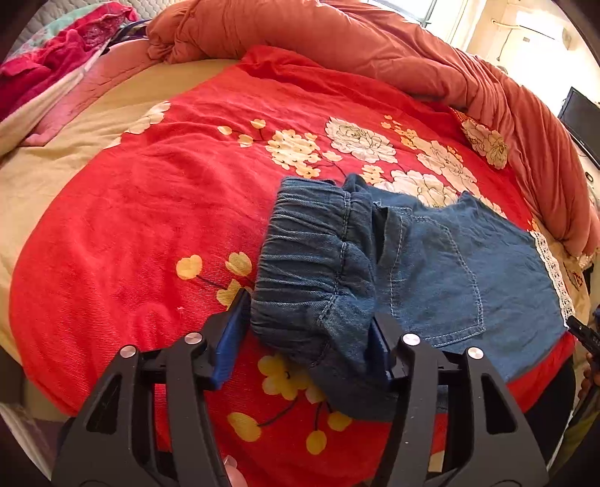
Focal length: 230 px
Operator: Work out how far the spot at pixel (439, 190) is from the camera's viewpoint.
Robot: 273 millimetres
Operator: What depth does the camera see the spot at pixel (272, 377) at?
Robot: 98 millimetres
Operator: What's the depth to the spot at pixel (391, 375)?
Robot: 61 millimetres
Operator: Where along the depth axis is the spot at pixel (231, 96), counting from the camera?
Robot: 284 millimetres
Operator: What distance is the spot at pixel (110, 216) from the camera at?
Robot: 126 millimetres
